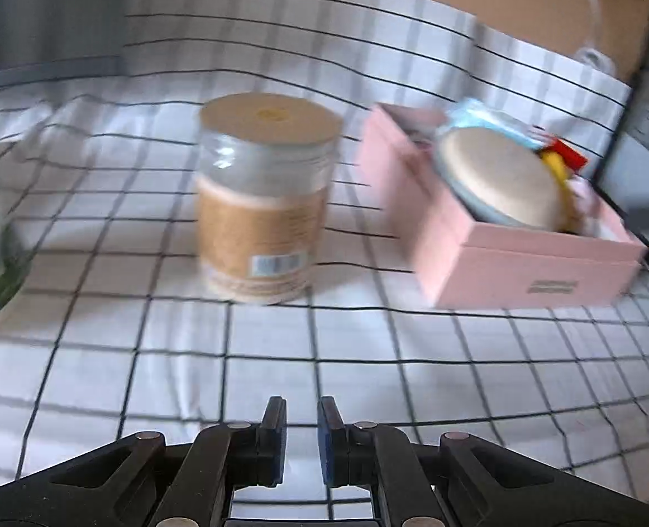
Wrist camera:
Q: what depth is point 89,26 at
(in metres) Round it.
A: Roughly 0.25 metres.
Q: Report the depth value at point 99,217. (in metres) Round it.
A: 0.27 metres, roughly.
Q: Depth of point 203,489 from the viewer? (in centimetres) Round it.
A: Looks like 6 centimetres.
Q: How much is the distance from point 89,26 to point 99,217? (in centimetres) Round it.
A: It comes to 16 centimetres.
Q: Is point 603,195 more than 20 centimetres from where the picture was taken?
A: Yep.
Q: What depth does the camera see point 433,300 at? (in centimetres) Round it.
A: It's about 25 centimetres away.
